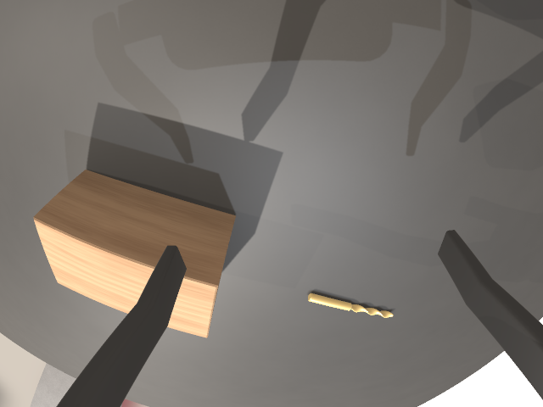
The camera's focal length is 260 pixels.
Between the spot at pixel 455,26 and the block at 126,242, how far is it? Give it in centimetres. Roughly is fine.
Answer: 16 cm.
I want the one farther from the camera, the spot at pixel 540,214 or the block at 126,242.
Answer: The spot at pixel 540,214.
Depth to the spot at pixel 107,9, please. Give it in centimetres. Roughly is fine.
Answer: 8 cm.
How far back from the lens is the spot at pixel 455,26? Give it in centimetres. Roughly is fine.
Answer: 7 cm.
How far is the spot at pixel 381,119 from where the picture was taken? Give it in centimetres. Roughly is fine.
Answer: 10 cm.
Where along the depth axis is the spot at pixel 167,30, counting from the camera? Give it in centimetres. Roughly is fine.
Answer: 9 cm.
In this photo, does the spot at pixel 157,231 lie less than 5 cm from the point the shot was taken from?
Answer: No.
